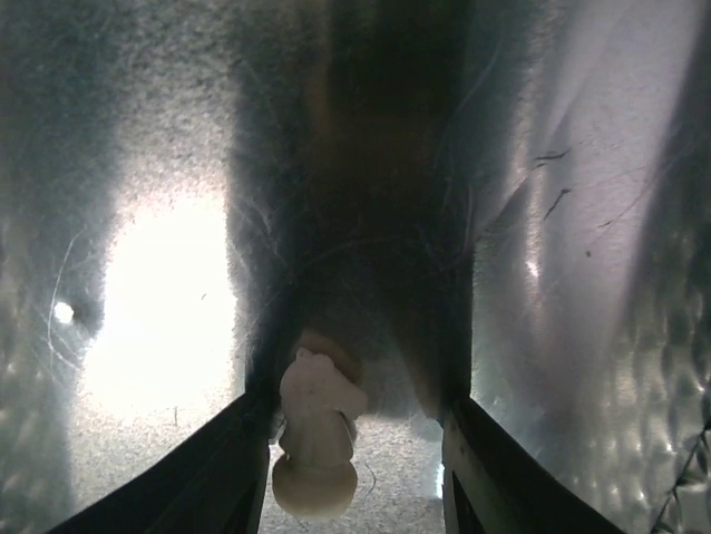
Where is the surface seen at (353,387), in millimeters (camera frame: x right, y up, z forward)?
(0, -24, 88)

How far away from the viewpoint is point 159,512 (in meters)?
0.05

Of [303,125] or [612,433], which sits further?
[612,433]

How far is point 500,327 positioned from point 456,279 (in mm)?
14

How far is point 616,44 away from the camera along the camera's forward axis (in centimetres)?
6.5

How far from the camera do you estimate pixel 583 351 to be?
8.8 centimetres

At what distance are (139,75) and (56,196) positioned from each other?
0.090 feet

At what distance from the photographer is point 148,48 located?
0.219 ft

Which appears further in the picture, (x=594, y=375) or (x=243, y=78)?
(x=594, y=375)

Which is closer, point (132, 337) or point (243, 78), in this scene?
point (243, 78)

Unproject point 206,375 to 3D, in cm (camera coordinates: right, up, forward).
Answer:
(-3.2, -2.3, 9.2)

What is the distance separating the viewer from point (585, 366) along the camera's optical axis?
0.09m

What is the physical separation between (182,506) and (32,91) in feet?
0.22

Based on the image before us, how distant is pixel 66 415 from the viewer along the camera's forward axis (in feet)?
0.32

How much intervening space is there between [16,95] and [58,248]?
0.03 meters

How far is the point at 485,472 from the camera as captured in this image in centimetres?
6.5

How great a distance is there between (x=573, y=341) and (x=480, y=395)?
0.072ft

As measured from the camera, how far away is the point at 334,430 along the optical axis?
0.09 meters

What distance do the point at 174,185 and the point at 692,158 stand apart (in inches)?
3.46

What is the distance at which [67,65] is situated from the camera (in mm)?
68

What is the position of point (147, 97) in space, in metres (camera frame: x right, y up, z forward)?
(-0.034, 0.027, 0.070)
